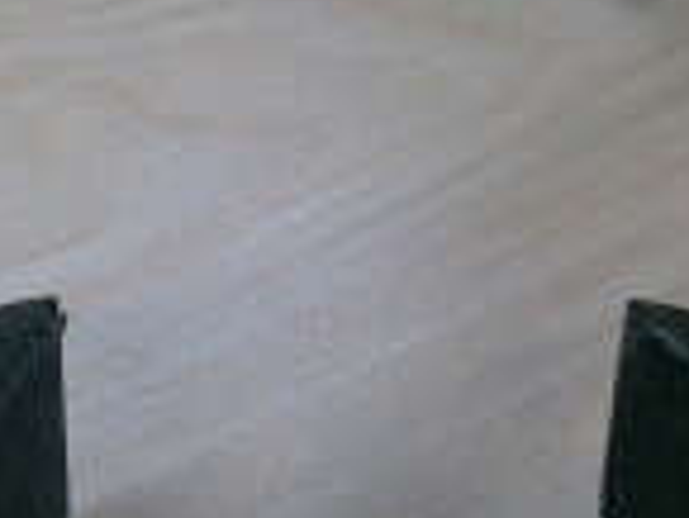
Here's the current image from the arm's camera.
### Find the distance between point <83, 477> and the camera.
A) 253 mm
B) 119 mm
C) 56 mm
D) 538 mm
B

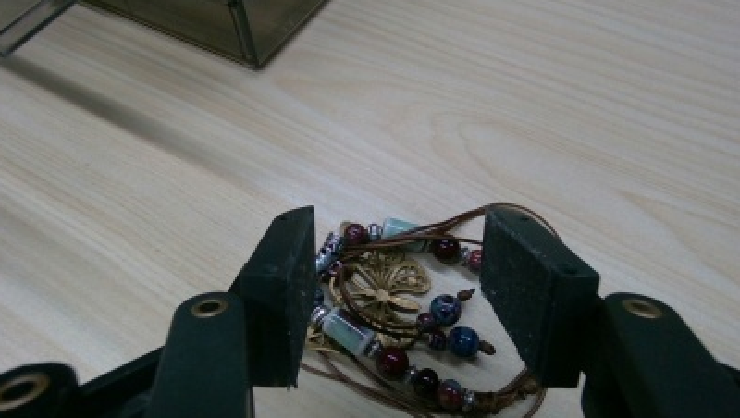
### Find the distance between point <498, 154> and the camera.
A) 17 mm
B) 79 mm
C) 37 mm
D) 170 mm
D

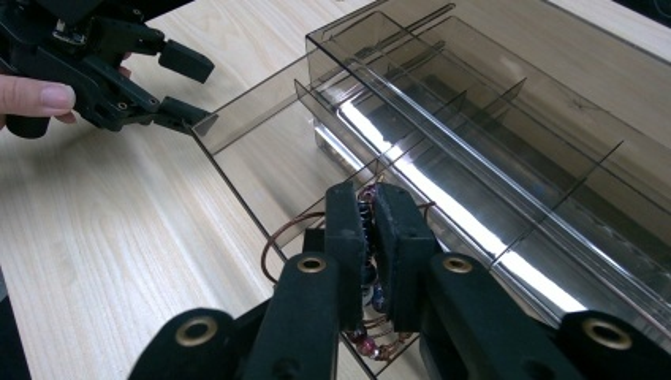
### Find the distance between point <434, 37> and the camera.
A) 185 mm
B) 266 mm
B

